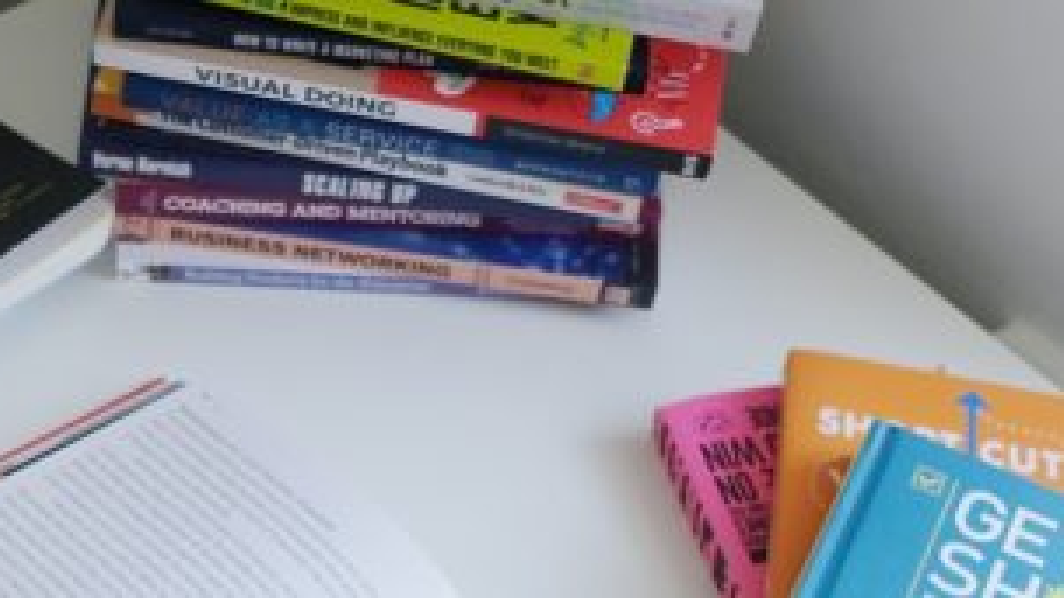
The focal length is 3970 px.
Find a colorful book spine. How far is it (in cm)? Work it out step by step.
Pixel: (330, 183)
Edge pixels: (85, 148), (652, 229)
Size in the image = sqrt((652 - 85)^2 + (229 - 148)^2) = 573 px
Physical size: about 22.1 cm
Distance from the camera = focal length * physical size / size in the image = 3970 * 22.1 / 573 = 153.1 cm
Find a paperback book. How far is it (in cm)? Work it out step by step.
Pixel: (369, 148)
Edge pixels: (89, 92), (656, 190)
Size in the image = sqrt((656 - 89)^2 + (190 - 92)^2) = 575 px
Physical size: about 22.0 cm
Distance from the camera = focal length * physical size / size in the image = 3970 * 22.0 / 575 = 151.9 cm
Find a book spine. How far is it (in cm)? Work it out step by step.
Pixel: (390, 110)
Edge pixels: (89, 50), (705, 166)
Size in the image = sqrt((705 - 89)^2 + (166 - 50)^2) = 627 px
Physical size: about 23.7 cm
Distance from the camera = focal length * physical size / size in the image = 3970 * 23.7 / 627 = 150.1 cm
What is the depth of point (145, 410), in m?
1.491
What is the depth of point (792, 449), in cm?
145.6
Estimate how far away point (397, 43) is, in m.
1.485
